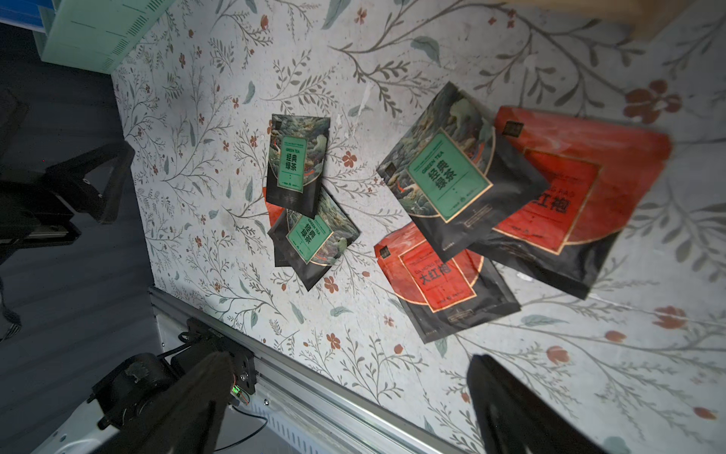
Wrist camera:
| the black foil green-label tea bag near (298, 134) approach depth from the fingertips (cm) | 20.2 |
| hand-cam up/down offset from the tool axis to the black foil green-label tea bag near (298, 134) (cm; positive means down) | -4.7 |
| the black foil green-label tea bag near (298, 134) L/R of the fingertips | left |
